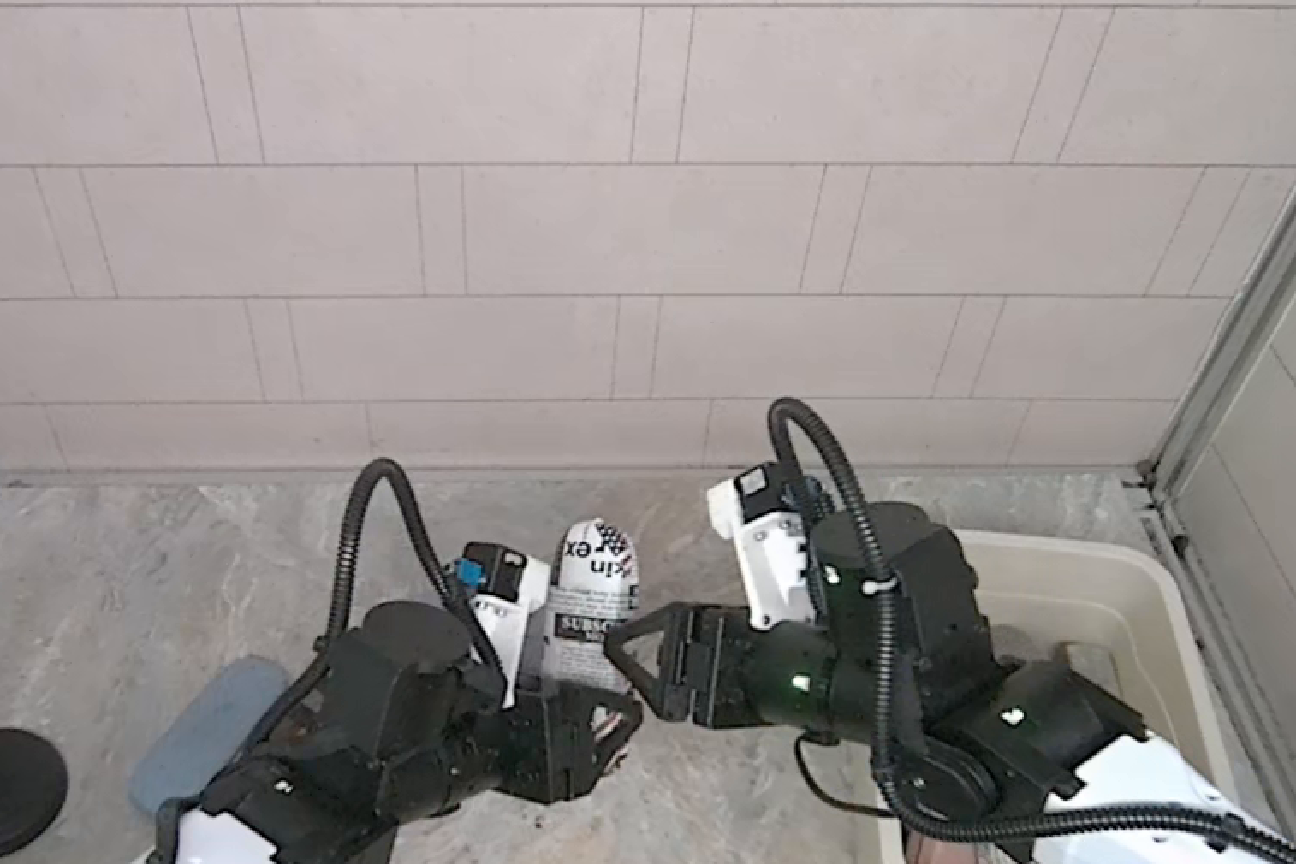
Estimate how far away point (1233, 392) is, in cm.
115.4
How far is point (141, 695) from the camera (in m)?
1.062
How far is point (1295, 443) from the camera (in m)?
1.045
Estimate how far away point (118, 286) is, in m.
1.101
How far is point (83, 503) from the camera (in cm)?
119.9
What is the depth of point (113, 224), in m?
1.049
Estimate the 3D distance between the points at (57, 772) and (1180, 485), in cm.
107.5
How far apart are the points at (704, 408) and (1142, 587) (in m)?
0.433
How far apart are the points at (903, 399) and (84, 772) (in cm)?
81.2
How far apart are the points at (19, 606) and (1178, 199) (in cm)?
104.6
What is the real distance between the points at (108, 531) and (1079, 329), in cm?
91.1
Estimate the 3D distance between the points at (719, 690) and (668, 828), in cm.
34.2
